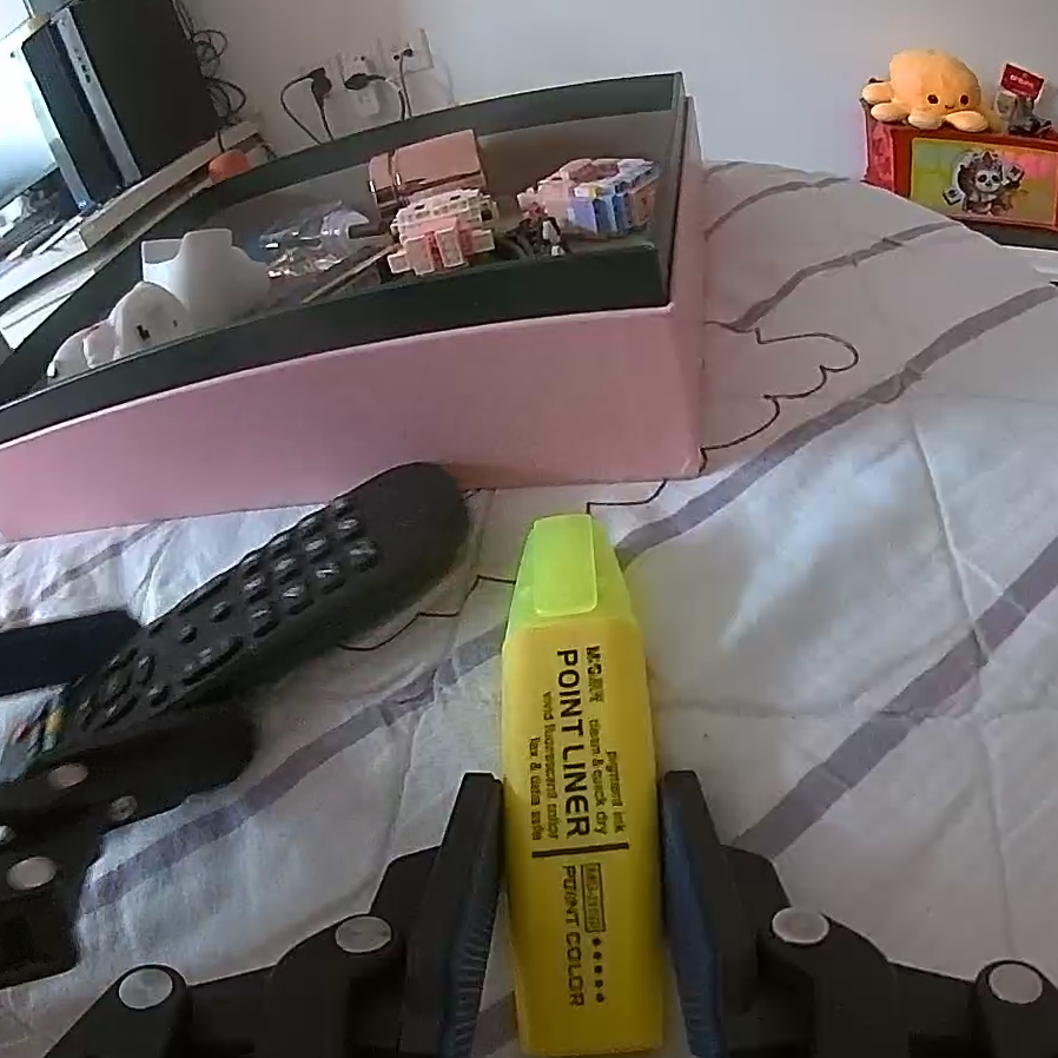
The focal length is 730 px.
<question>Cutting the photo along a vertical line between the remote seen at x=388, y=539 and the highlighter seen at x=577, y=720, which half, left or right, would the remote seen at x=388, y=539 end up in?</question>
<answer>Left</answer>
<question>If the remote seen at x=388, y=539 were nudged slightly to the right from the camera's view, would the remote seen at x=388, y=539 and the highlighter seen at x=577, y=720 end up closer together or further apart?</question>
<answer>Closer together</answer>
